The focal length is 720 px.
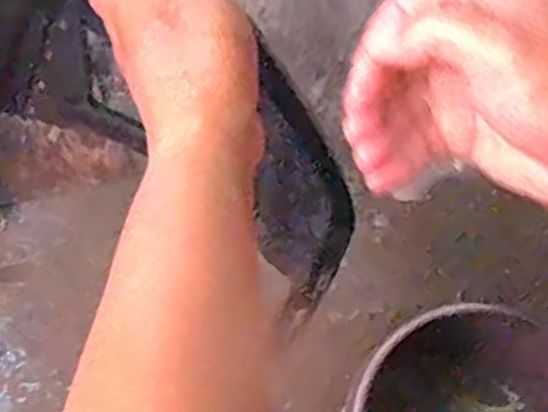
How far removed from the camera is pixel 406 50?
0.312 meters

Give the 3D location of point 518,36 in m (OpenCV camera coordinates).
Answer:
(0.091, -0.062, 0.295)

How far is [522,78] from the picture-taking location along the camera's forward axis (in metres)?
0.293

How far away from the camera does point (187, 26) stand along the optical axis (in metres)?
0.311

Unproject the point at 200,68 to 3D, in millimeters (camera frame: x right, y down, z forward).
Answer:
(-31, -54, 302)

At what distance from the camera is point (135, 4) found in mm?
332

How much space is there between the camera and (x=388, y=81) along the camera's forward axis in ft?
1.104

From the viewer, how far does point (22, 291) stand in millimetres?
828

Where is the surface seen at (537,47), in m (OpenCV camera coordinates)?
(0.098, -0.057, 0.293)

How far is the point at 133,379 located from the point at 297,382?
2.025 feet

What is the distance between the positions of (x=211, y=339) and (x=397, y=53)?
0.479 feet

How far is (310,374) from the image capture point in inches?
32.43

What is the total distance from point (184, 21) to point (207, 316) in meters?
0.131

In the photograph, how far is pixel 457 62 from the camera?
0.992 ft

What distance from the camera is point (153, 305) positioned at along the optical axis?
24.4 centimetres

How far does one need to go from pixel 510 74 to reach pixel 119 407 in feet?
0.637

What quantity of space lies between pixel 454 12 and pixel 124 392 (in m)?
0.199

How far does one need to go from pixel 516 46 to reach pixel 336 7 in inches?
32.78
